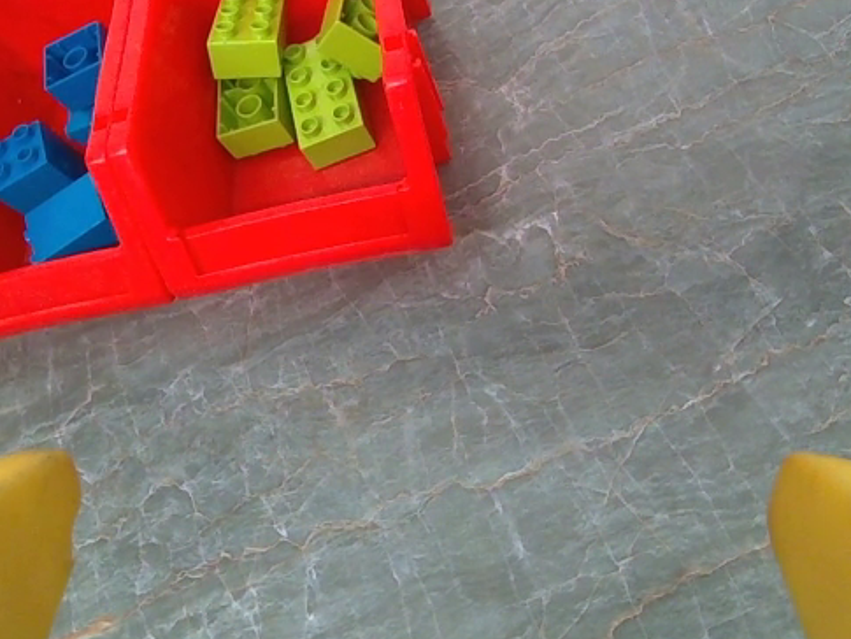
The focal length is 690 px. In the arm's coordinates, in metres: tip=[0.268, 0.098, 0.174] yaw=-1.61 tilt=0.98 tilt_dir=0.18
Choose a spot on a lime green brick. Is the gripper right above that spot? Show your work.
Lime green brick: pixel (248, 30)
Spot straight below the gripper: (573, 550)
Gap right in the image ≈ -0.121 m
Gap up in the image ≈ 0.216 m
Image right, in the arm's axes = (cos(yaw), sin(yaw)) = (cos(-1.61), sin(-1.61)) = (-0.039, -0.999)
Image up, in the arm's axes = (-sin(yaw), cos(yaw)) = (0.999, -0.039)
Move = gap right × image right + gap up × image up = -0.121 × (-0.039, -0.999) + 0.216 × (0.999, -0.039) = (0.221, 0.112) m
Goal = tip + move = (0.268, 0.098) + (0.221, 0.112) = (0.489, 0.210) m
Length of the move = √(0.221² + 0.112²) = 0.248 m
Lined up (within 0.02 m)? 0.248 ≥ 0.02, so no
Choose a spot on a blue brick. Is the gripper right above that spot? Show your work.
Blue brick: pixel (28, 164)
Spot straight below the gripper: (573, 550)
Gap right in the image ≈ -0.235 m
Gap up in the image ≈ 0.167 m
Image right, in the arm's axes = (cos(yaw), sin(yaw)) = (cos(-1.61), sin(-1.61)) = (-0.039, -0.999)
Image up, in the arm's axes = (-sin(yaw), cos(yaw)) = (0.999, -0.039)
Move = gap right × image right + gap up × image up = -0.235 × (-0.039, -0.999) + 0.167 × (0.999, -0.039) = (0.176, 0.228) m
Goal = tip + move = (0.268, 0.098) + (0.176, 0.228) = (0.444, 0.326) m
Length of the move = √(0.176² + 0.228²) = 0.288 m
Lined up (within 0.02 m)? 0.288 ≥ 0.02, so no
